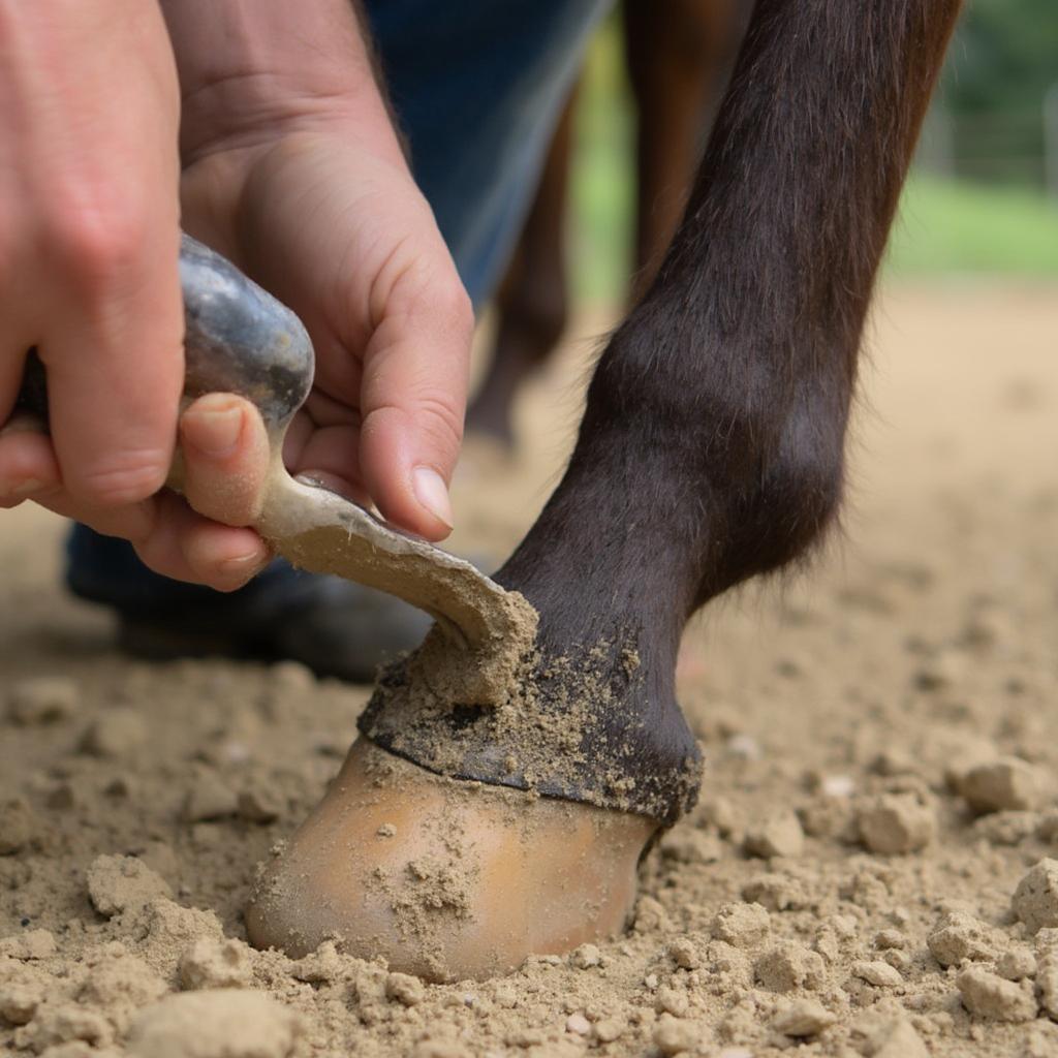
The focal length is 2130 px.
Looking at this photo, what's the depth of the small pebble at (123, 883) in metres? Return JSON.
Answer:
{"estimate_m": 0.635}
